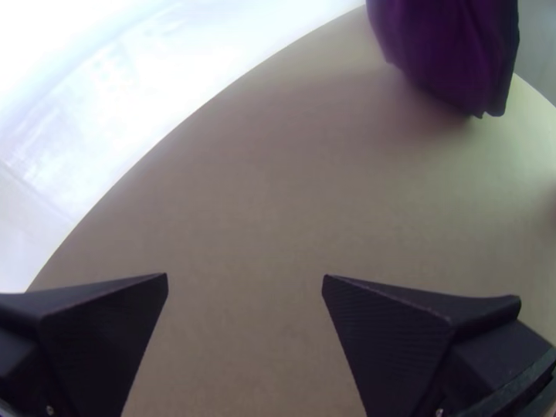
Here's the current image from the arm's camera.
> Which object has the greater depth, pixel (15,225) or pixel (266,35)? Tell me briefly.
Pixel (266,35), I'd say.
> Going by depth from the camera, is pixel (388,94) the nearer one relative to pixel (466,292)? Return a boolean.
false
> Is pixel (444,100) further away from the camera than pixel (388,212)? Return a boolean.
true
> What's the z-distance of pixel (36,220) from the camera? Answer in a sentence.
The depth is 37.3 cm.
